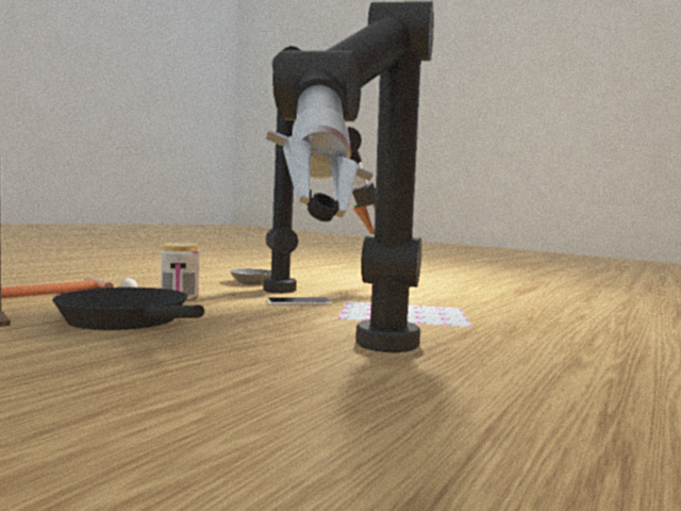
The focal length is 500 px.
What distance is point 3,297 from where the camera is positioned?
46.69 inches

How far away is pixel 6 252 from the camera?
2059 millimetres

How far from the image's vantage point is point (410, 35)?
0.784 metres

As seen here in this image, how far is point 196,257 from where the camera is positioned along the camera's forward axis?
1.247 metres

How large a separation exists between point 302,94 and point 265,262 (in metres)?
1.568

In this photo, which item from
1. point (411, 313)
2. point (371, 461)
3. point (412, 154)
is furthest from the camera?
point (411, 313)

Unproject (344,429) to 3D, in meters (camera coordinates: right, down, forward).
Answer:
(0.005, 0.193, 0.557)

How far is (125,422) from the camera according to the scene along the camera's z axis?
1.848ft

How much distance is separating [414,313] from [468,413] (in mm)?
597

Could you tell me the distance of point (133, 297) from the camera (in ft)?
3.734

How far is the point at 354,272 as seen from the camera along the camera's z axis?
195.7 centimetres

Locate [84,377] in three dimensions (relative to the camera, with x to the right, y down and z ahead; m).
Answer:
(-0.340, 0.163, 0.698)

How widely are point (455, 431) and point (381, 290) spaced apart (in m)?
0.355

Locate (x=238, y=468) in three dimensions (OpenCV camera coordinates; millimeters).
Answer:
(-93, 196, 470)

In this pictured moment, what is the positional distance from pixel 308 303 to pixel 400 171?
51.9 centimetres

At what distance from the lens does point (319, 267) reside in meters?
2.043

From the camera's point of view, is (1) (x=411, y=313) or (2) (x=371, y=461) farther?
(1) (x=411, y=313)

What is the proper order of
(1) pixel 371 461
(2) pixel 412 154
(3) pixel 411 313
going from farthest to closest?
(3) pixel 411 313, (2) pixel 412 154, (1) pixel 371 461

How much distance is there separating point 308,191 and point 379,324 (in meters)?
0.482

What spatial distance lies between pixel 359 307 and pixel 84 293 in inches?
23.76

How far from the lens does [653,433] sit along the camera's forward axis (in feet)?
1.850
